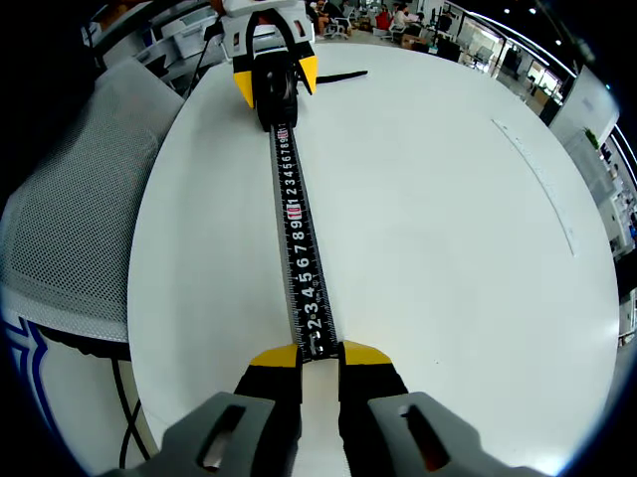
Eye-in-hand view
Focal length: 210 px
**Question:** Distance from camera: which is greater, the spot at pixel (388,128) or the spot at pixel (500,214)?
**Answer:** spot at pixel (388,128)

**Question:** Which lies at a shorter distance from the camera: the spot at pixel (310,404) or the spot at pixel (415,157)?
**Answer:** spot at pixel (310,404)

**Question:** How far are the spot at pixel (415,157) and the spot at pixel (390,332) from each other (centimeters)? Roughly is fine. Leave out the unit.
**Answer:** 17

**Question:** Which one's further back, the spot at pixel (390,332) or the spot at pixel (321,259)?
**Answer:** spot at pixel (321,259)

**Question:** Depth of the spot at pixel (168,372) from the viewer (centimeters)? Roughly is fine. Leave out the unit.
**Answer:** 11

